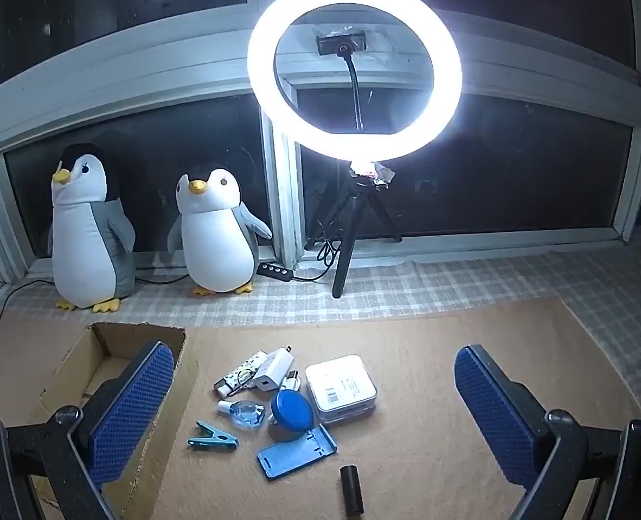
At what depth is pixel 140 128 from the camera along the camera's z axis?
51.2 cm

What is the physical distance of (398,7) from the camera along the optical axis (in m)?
0.26

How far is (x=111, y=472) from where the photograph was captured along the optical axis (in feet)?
0.21

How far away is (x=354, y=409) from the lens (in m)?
0.34

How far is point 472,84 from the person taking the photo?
1.474 ft

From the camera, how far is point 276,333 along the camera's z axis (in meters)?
0.47

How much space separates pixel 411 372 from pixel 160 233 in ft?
1.74

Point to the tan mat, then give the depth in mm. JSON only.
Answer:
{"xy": [419, 495], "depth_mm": 256}

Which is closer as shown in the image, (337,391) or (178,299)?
(337,391)

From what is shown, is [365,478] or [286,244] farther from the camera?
[286,244]

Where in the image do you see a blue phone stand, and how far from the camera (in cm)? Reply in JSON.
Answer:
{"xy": [297, 452], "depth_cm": 30.5}

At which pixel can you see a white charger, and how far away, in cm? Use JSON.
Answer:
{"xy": [272, 368], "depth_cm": 37.1}

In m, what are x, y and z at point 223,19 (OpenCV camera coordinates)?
(-0.142, -0.355, 0.385)

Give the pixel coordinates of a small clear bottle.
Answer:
[245,413]

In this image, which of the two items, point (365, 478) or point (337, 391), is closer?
point (365, 478)

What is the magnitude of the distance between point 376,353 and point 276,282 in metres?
0.23

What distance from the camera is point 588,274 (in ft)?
1.78

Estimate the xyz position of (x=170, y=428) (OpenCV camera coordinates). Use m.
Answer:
(-0.161, 0.185, 0.304)

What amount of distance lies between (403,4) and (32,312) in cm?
80.6

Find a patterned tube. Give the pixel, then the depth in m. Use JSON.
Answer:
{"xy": [240, 375], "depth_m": 0.385}

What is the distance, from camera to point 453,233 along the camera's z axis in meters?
0.66

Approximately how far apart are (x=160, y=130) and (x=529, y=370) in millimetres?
698

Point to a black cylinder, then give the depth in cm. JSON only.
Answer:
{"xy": [351, 490], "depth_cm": 25.6}
